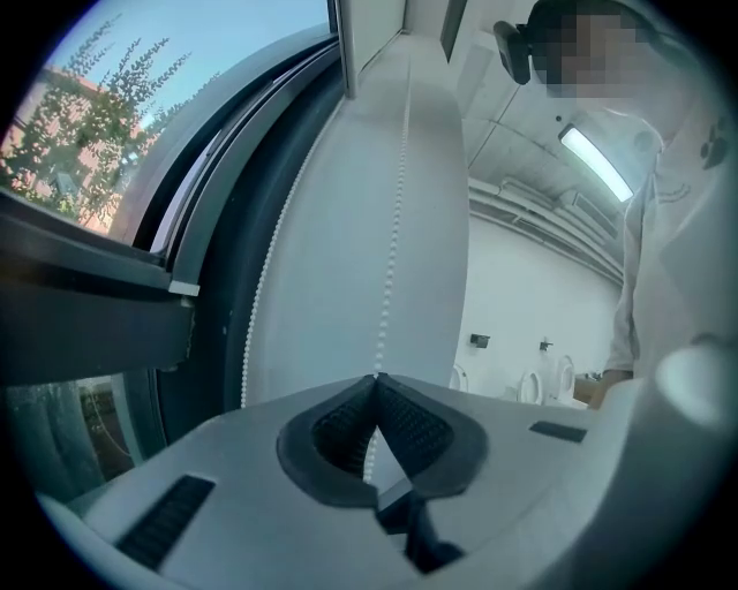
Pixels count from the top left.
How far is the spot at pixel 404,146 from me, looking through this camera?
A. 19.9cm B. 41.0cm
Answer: A.
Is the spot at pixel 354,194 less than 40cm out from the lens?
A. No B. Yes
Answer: B.
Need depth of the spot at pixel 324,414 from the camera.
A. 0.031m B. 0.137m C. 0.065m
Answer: C.
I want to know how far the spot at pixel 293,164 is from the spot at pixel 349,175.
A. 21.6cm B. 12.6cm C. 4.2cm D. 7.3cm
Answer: D.
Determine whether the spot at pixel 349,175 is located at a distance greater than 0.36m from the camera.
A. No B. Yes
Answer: A.
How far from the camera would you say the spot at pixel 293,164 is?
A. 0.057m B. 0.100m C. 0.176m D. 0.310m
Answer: C.
